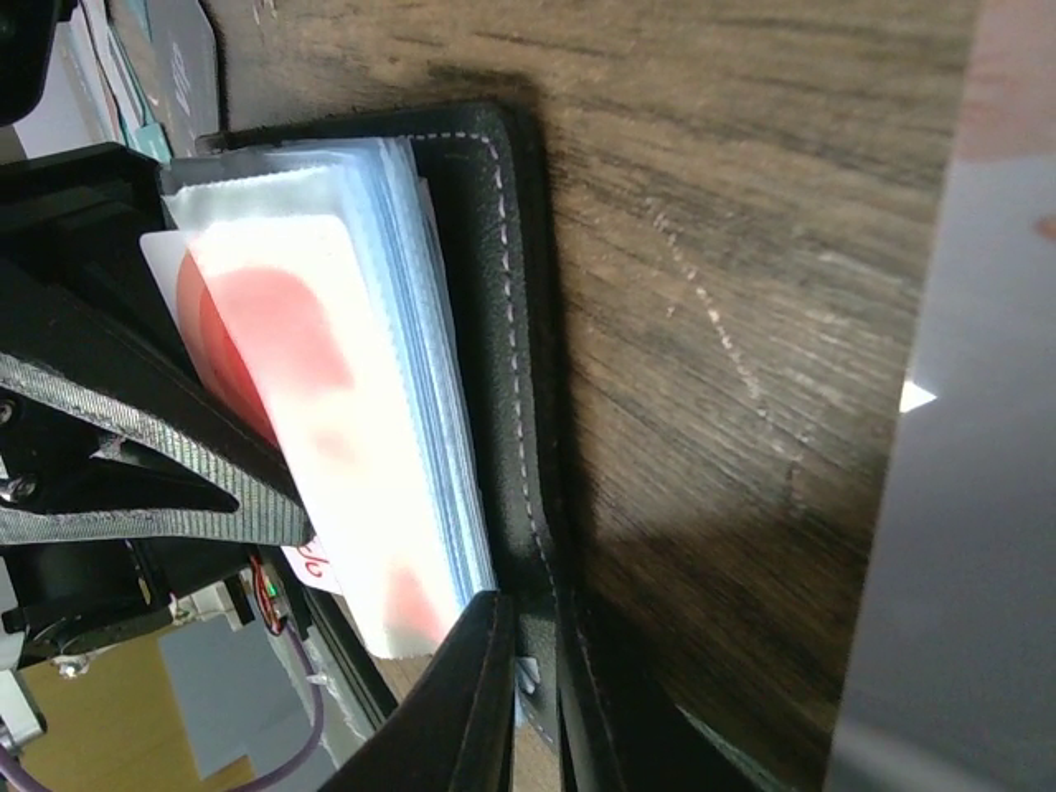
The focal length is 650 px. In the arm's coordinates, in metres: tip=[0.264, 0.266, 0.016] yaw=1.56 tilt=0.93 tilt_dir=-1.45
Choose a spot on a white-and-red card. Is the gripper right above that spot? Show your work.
White-and-red card: pixel (273, 355)
Spot straight below the gripper: (535, 628)
Error right in the picture ~ -0.044 m
Error up in the picture ~ 0.033 m
Picture right, in the arm's axes = (cos(yaw), sin(yaw)) = (cos(1.56), sin(1.56)) = (0.011, 1.000)
Picture up, in the arm's axes = (-sin(yaw), cos(yaw)) = (-1.000, 0.011)
Move = error right * picture right + error up * picture up = -0.044 * (0.011, 1.000) + 0.033 * (-1.000, 0.011) = (-0.033, -0.044) m
Goal = tip + move = (0.264, 0.266) + (-0.033, -0.044) = (0.231, 0.222) m
Distance to move = sqrt((-0.033)**2 + (-0.044)**2) = 0.055 m
Lined up (within 0.02 m)? 0.055 >= 0.02, so no
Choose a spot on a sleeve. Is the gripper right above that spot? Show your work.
Sleeve: pixel (413, 380)
Spot straight below the gripper: (535, 628)
Error right in the picture ~ -0.016 m
Error up in the picture ~ 0.038 m
Picture right, in the arm's axes = (cos(yaw), sin(yaw)) = (cos(1.56), sin(1.56)) = (0.011, 1.000)
Picture up, in the arm's axes = (-sin(yaw), cos(yaw)) = (-1.000, 0.011)
Move = error right * picture right + error up * picture up = -0.016 * (0.011, 1.000) + 0.038 * (-1.000, 0.011) = (-0.038, -0.016) m
Goal = tip + move = (0.264, 0.266) + (-0.038, -0.016) = (0.226, 0.250) m
Distance to move = sqrt((-0.038)**2 + (-0.016)**2) = 0.041 m
Lined up (within 0.02 m)? 0.041 >= 0.02, so no
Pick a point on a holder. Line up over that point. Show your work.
Holder: pixel (504, 330)
Spot straight below the gripper: (535, 628)
Error right in the picture ~ -0.005 m
Error up in the picture ~ 0.046 m
Picture right, in the arm's axes = (cos(yaw), sin(yaw)) = (cos(1.56), sin(1.56)) = (0.011, 1.000)
Picture up, in the arm's axes = (-sin(yaw), cos(yaw)) = (-1.000, 0.011)
Move = error right * picture right + error up * picture up = -0.005 * (0.011, 1.000) + 0.046 * (-1.000, 0.011) = (-0.046, -0.004) m
Goal = tip + move = (0.264, 0.266) + (-0.046, -0.004) = (0.218, 0.262) m
Distance to move = sqrt((-0.046)**2 + (-0.004)**2) = 0.046 m
Already lined up (within 0.02 m)? 0.046 >= 0.02, so no
